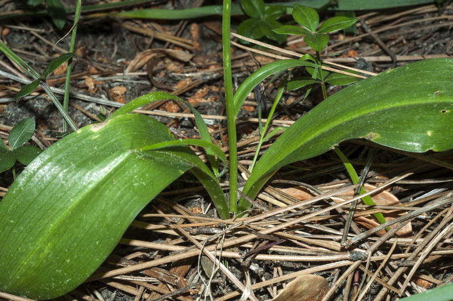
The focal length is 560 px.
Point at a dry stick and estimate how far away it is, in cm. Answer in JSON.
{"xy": [249, 237], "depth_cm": 28.4}
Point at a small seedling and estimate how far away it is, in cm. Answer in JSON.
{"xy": [317, 45], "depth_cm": 28.9}
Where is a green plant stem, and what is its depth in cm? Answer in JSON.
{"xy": [269, 119], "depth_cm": 30.7}
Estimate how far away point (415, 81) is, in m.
0.271
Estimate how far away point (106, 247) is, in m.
0.246
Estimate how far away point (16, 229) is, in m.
0.249
